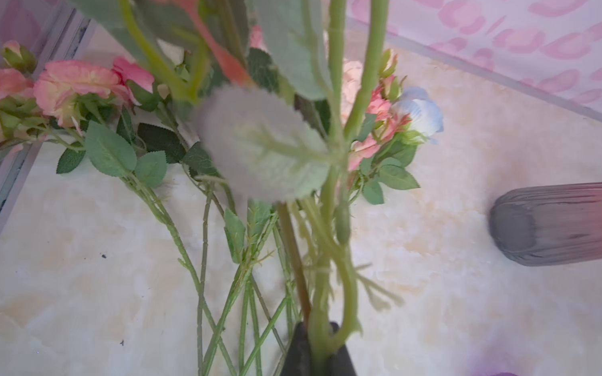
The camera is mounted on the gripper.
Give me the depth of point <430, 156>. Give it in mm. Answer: 395 mm
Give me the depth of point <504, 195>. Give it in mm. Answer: 381 mm
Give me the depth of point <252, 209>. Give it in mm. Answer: 274 mm
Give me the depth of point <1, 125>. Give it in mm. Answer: 271 mm
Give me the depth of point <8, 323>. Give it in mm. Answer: 271 mm
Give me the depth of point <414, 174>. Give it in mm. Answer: 384 mm
